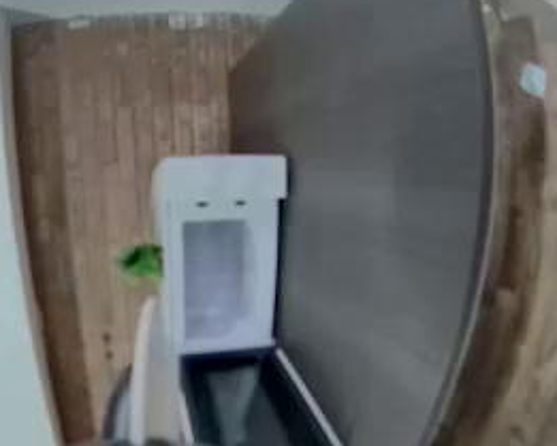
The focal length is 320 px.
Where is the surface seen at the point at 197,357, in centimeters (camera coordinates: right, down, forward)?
(-15.9, 28.6, 63.7)

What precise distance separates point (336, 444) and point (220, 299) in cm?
55.2

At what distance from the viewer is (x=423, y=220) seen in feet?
1.285

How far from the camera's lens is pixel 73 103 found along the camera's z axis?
82.9 cm

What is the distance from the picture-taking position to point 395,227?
17.08 inches

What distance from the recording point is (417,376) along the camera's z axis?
380 mm

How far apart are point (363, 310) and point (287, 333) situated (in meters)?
0.258

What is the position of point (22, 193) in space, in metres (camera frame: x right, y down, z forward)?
(-0.757, -0.129, 0.780)

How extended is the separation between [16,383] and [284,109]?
1.091 metres

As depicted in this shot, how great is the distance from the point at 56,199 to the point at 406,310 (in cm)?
94.0

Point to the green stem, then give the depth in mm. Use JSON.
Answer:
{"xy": [141, 263], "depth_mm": 658}

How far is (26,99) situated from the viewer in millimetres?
767

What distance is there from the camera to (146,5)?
2.803ft

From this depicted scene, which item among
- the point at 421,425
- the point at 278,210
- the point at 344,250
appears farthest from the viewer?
the point at 278,210

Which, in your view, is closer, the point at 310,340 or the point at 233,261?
the point at 310,340

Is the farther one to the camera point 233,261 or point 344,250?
point 233,261

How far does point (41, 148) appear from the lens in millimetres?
798

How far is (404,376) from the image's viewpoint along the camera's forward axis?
397 mm

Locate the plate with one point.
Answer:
(141, 355)
